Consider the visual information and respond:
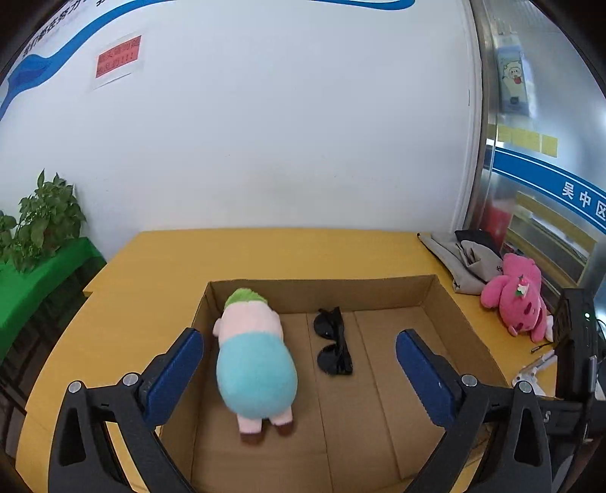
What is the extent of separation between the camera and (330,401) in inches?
10.91

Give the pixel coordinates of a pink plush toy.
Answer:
[519, 300]

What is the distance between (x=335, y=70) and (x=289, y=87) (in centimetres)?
15.8

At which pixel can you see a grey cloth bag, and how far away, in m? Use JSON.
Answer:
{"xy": [466, 258], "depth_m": 0.563}

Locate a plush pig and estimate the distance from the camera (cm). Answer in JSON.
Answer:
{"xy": [254, 360], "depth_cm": 22.1}

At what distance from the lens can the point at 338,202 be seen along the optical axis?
76.8 cm

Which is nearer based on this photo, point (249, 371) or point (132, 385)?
point (132, 385)

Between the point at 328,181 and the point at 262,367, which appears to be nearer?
the point at 262,367

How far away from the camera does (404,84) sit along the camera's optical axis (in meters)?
0.55

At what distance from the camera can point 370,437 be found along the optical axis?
0.739 ft

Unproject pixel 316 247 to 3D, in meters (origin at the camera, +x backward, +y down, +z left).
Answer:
(-0.681, -0.043, -0.053)

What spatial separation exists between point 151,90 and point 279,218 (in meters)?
0.66

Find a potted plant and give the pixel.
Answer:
(42, 224)

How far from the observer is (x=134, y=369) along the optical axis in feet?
0.93

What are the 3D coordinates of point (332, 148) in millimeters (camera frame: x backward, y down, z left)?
(-670, -358, -106)

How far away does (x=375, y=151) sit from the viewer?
680mm

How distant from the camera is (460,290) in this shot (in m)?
0.49

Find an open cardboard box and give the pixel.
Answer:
(470, 322)

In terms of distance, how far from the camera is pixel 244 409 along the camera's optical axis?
205mm

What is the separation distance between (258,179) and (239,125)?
18.9cm

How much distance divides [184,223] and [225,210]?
16.9 cm

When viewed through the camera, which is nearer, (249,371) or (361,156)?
(249,371)
